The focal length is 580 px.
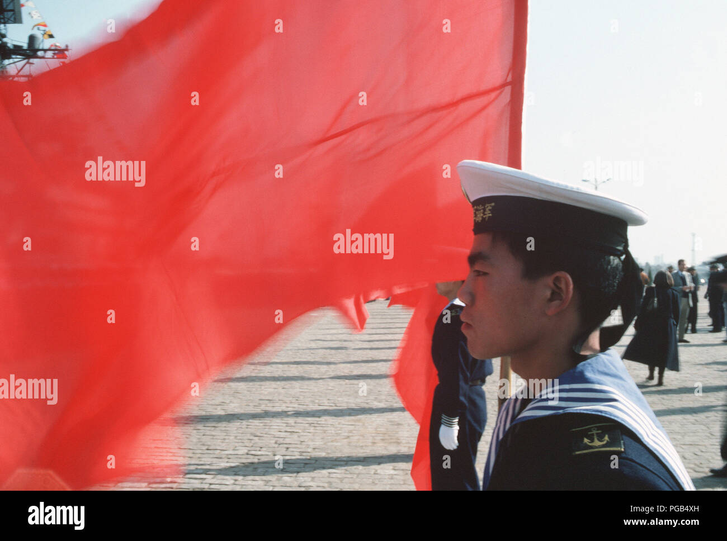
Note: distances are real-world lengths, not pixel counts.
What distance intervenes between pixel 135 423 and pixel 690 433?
6309 mm

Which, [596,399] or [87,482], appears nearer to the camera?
[596,399]

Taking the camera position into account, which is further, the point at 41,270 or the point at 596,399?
the point at 41,270

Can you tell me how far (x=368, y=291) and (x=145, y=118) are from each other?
1192 millimetres

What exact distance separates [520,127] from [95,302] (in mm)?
1972

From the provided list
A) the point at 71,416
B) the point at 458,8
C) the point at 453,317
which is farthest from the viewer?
the point at 453,317

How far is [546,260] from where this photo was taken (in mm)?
1519

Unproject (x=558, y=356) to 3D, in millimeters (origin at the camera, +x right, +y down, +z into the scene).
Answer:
(508, 225, 1520)

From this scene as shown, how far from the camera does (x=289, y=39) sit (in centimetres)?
254

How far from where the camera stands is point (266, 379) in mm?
9945

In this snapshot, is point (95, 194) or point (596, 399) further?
point (95, 194)

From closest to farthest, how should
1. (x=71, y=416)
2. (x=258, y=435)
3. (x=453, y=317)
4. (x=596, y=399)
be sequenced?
(x=596, y=399) < (x=71, y=416) < (x=453, y=317) < (x=258, y=435)

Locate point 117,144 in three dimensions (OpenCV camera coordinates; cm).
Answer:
(-98, -50, 231)

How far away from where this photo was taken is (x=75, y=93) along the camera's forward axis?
2.27 metres

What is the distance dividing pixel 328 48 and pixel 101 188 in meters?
1.15

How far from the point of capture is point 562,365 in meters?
1.52

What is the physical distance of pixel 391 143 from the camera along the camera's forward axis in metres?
2.71

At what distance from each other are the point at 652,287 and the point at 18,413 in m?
9.67

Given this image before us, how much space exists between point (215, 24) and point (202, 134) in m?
0.46

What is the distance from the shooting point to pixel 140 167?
2352 mm

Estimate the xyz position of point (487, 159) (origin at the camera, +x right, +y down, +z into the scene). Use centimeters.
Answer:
(59, -53, 277)

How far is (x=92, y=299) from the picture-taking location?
219cm

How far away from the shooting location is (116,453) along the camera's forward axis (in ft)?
7.27
